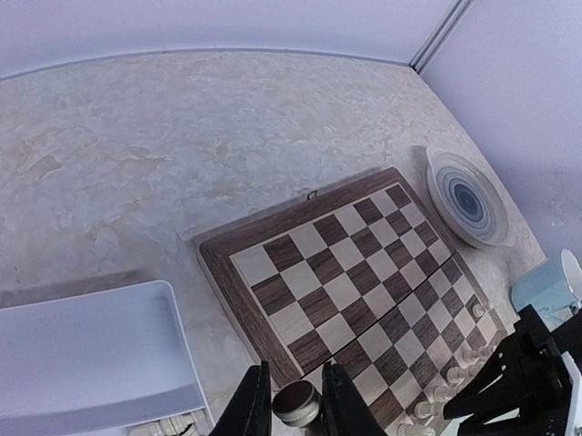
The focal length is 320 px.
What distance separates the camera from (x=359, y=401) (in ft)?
0.23

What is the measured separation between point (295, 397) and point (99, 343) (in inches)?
8.46

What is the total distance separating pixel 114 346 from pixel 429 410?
29.8 cm

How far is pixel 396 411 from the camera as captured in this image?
25.0 cm

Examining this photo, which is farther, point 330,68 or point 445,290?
point 330,68

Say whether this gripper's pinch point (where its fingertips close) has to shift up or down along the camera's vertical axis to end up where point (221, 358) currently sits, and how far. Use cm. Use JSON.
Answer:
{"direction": "down", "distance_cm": 6.9}

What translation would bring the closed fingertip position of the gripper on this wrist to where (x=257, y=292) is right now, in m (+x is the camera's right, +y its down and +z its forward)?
(-0.031, 0.013, 0.176)

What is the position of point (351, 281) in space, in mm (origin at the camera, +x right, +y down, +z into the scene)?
(58, 61, 308)

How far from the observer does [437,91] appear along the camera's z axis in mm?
756

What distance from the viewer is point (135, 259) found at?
27.0 centimetres

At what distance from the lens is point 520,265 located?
0.47m

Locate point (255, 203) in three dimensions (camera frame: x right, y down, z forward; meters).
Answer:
(-0.040, -0.017, 0.347)

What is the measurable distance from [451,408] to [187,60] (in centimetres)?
53.9

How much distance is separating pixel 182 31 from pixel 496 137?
70.7cm

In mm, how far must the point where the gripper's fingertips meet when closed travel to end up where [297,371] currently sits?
168

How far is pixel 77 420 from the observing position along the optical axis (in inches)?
7.05

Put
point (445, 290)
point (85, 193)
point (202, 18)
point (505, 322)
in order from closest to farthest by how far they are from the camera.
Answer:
1. point (85, 193)
2. point (445, 290)
3. point (505, 322)
4. point (202, 18)

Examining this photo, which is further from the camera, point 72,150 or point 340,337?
point 72,150

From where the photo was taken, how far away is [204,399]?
20.1 cm

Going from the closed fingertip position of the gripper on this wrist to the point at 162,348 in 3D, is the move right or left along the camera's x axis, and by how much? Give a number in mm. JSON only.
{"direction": "left", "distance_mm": 109}

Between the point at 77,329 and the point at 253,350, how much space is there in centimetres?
15.2

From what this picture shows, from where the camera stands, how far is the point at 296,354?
0.25 meters

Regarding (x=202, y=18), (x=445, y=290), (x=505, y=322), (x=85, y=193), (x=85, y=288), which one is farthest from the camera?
(x=202, y=18)

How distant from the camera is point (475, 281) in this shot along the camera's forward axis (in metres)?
0.37

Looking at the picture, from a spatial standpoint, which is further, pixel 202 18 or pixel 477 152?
pixel 477 152

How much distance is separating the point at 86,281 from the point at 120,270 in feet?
0.11

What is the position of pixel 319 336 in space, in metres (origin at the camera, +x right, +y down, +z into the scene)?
(0.024, 0.103, 0.267)
